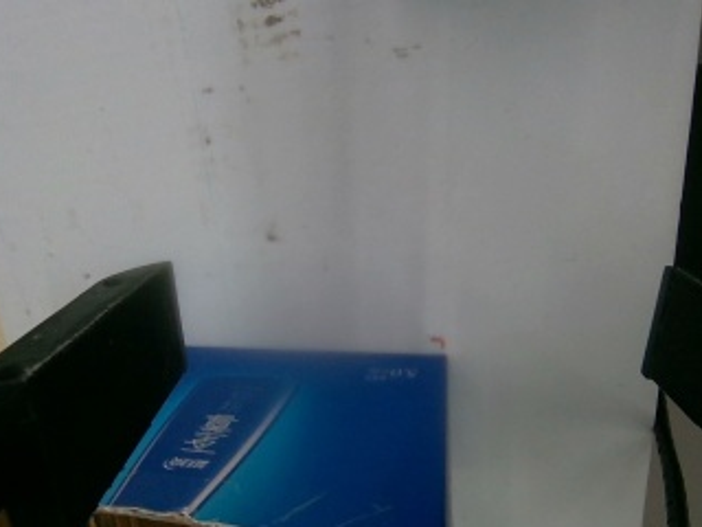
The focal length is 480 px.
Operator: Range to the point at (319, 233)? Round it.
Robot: 0.32 m
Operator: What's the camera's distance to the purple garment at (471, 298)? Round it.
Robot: not visible
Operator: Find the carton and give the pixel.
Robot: (316, 438)
